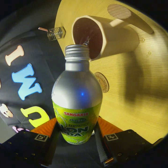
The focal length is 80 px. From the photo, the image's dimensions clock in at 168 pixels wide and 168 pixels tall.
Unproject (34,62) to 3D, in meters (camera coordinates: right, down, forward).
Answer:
(-0.486, -0.258, 0.617)

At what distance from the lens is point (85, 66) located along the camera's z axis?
0.270ft

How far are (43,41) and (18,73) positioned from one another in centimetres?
47.4

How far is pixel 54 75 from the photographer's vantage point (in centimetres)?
69.0

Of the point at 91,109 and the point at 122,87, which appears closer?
the point at 91,109

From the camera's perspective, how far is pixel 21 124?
59.6 cm

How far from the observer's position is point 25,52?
567 mm

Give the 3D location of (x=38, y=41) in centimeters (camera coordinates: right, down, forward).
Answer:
(-47.7, -53.6, 59.1)

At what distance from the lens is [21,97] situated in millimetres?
599

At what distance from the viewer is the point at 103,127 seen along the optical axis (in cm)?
9.6

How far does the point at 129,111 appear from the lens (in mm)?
216

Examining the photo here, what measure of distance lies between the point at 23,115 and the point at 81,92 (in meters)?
0.97

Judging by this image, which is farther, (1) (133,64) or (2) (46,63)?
(2) (46,63)

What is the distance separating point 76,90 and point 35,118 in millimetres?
904

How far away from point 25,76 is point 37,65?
175 millimetres

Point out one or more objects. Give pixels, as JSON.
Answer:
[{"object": "tabletop", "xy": [147, 93]}]

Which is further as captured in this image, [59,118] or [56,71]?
[56,71]

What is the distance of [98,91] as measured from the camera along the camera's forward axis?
0.09 metres
